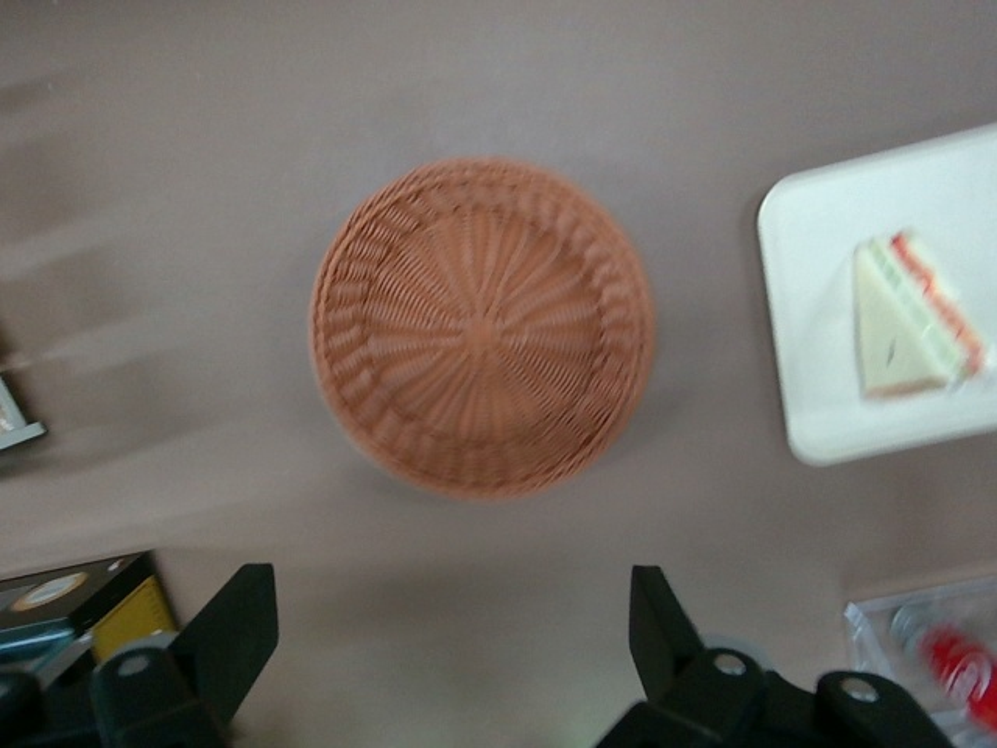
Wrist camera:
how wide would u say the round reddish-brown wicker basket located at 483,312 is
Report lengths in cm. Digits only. 29
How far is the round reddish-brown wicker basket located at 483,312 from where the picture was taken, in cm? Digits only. 55
